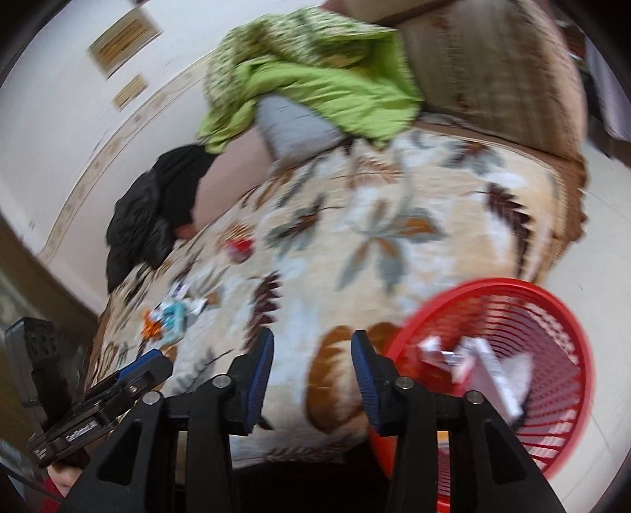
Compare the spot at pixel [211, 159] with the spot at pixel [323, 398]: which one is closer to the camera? the spot at pixel [323, 398]
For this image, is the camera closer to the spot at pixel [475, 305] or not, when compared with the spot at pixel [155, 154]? yes
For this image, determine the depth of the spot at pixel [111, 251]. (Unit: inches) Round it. 31 in
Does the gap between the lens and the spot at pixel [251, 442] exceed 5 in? yes
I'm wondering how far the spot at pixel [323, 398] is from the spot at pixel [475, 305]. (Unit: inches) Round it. 7 in
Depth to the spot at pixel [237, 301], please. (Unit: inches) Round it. 15 in
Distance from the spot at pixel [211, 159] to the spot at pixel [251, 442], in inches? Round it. 33 in
